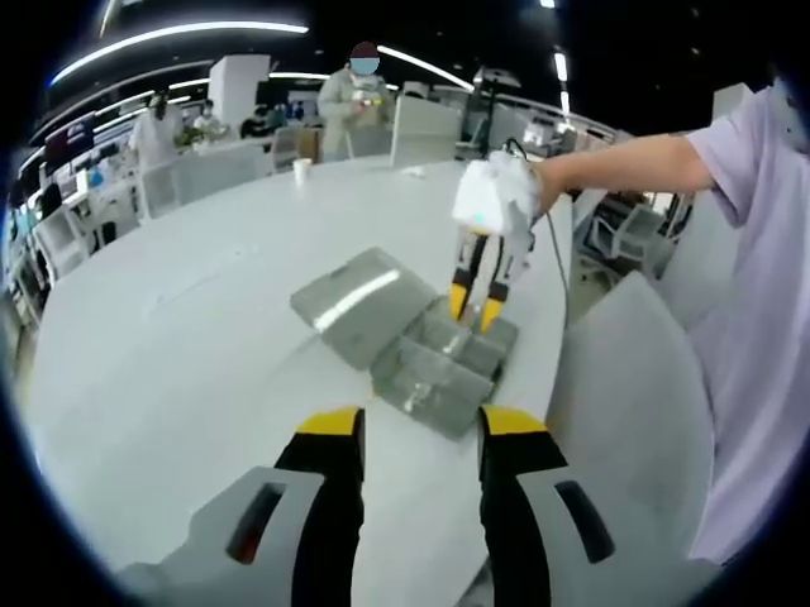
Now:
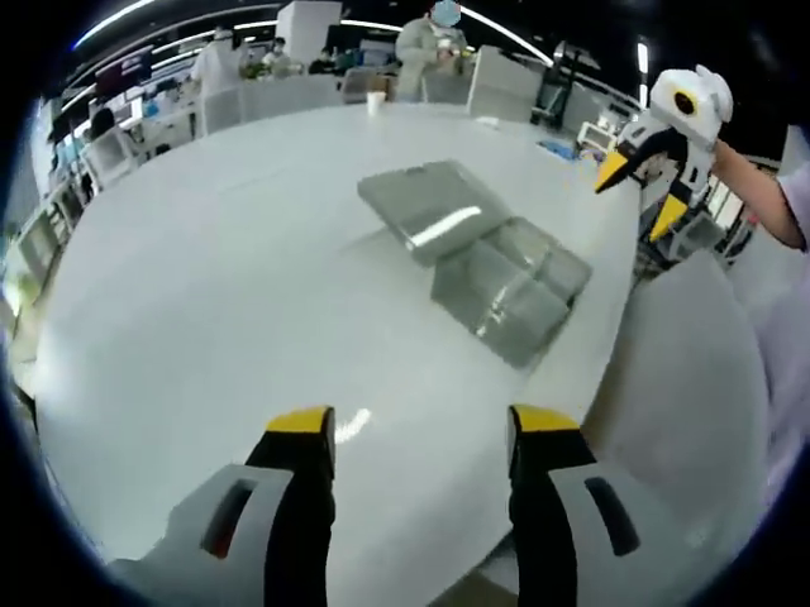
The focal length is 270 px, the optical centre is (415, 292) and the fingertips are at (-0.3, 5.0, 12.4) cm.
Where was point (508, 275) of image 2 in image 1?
[434, 365]
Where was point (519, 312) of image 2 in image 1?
[450, 396]
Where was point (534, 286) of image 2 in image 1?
[459, 373]
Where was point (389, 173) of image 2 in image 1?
[316, 281]
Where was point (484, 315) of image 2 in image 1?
[421, 402]
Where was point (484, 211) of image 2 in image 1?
[406, 301]
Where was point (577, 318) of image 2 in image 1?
[509, 381]
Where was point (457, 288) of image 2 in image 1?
[393, 383]
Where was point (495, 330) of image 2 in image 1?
[434, 413]
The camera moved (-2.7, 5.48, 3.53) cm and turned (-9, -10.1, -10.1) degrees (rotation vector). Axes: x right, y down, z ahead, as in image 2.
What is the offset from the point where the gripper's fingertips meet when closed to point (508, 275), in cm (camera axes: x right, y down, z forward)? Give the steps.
Same point in image 1: (434, 365)
Lens distortion: small
Corrected for the turn = (434, 365) rotated by (9, 10.1, 10.1) degrees = (472, 329)
Disparity in y = 329 - 275 = 54 px
Pixels from centre = 329 - 292 = 37 px
Depth = (focal length * move down - pixels from centre * move ahead) / disparity = (270 * 5.48 - 37 * 3.53) / 54 = (1479.6 - 130.61) / 54 = 1348.99 / 54 = 25.0 cm
Right of the camera ≈ 9.0 cm
Down from the camera ≈ -1.7 cm
From the fingertips = (right, down, depth) - fingertips = (9.0, -1.7, 25.0) - (-0.3, 5.0, 12.4) = (9.3, -6.7, 12.6) cm
Between the fingers? no
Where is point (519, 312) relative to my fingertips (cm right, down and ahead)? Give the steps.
Same point in image 1: (450, 396)
Lens distortion: too large to triangulate
Estimated depth ≈ 22.9 cm
Right of the camera ≈ 9.4 cm
Down from the camera ≈ 1.8 cm
From the fingertips = (right, down, depth) - fingertips = (9.4, 1.8, 22.9) - (-0.3, 5.0, 12.4) = (9.7, -3.2, 10.5) cm
Between the fingers? no
